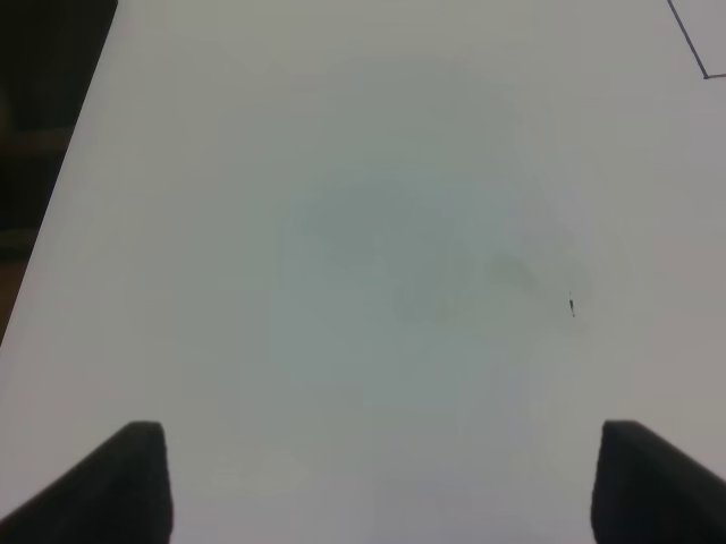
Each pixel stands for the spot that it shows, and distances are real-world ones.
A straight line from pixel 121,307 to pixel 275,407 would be 12.1 centimetres long.
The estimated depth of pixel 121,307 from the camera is 42.3 centimetres.
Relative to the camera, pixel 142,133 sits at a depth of 50.4 centimetres.
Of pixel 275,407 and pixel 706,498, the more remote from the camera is pixel 275,407.
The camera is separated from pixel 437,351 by 38.7 centimetres.
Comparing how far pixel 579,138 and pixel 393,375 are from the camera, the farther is pixel 579,138.
